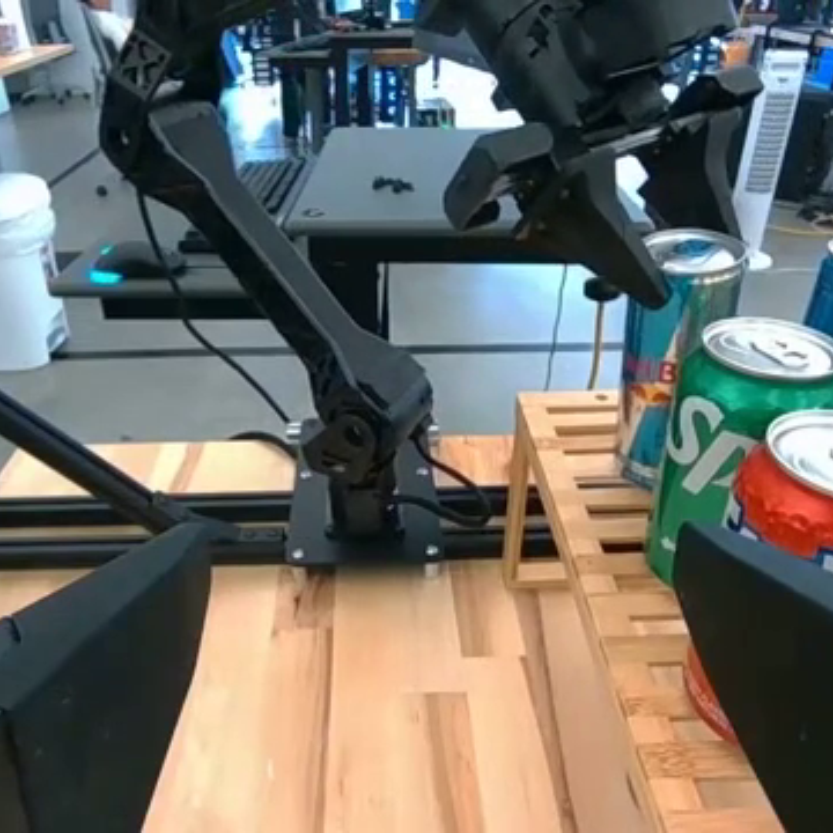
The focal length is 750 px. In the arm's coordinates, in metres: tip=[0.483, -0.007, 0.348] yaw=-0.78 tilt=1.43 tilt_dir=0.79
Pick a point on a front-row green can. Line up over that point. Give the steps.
Front-row green can: pixel (764, 369)
Going straight down, the gripper lands: below the picture
Gap right in the picture ≈ 0.134 m
Gap up in the picture ≈ 0.169 m
Picture right, in the arm's axes = (cos(yaw), sin(yaw)) = (cos(-0.78), sin(-0.78)) = (0.711, -0.703)
Picture up, in the arm's axes = (-sin(yaw), cos(yaw)) = (0.703, 0.711)
Move = gap right * picture right + gap up * picture up = 0.134 * (0.711, -0.703) + 0.169 * (0.703, 0.711) = (0.214, 0.026) m
Target = tip + move = (0.483, -0.007) + (0.214, 0.026) = (0.697, 0.019) m
Length of the move = sqrt(0.214^2 + 0.026^2) = 0.216 m
Lined up before the move (within 0.02 m)? 0.216 >= 0.02, so no
